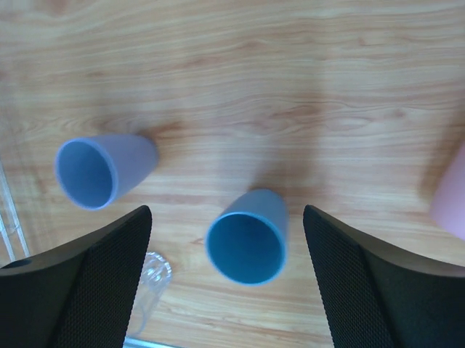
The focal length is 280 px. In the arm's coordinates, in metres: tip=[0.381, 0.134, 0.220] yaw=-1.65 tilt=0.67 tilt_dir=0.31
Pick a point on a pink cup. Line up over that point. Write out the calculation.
Pink cup: at (447, 206)
Going straight down, the gripper lands at: (277, 150)
Error right in the image ≈ 0.162 m
Error up in the image ≈ -0.035 m
Image right, in the arm's axes = (cos(yaw), sin(yaw)) = (cos(-1.65), sin(-1.65)) = (-0.079, -0.997)
Image up, in the arm's axes = (-sin(yaw), cos(yaw)) = (0.997, -0.079)
Move = error right · image right + error up · image up = 0.162 · (-0.079, -0.997) + (-0.035) · (0.997, -0.079) = (-0.048, -0.159) m
Goal = tip + move = (0.381, 0.134) + (-0.048, -0.159) = (0.333, -0.025) m
Distance to move = √((-0.048)² + (-0.159)²) = 0.166 m
Lined up to begin with (within 0.02 m)? 0.166 ≥ 0.02, so no
